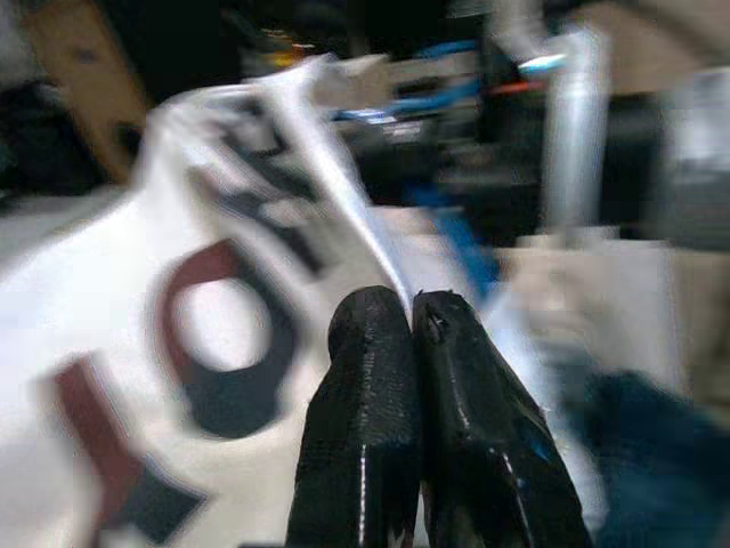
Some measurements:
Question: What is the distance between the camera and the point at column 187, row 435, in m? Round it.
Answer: around 0.14 m

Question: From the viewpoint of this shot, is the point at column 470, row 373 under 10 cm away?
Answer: yes

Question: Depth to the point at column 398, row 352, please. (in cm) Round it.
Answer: around 7 cm

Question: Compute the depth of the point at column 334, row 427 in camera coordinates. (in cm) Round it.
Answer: around 6 cm

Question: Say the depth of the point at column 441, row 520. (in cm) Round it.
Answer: around 6 cm

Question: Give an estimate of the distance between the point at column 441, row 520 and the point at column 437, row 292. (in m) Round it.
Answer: around 0.03 m

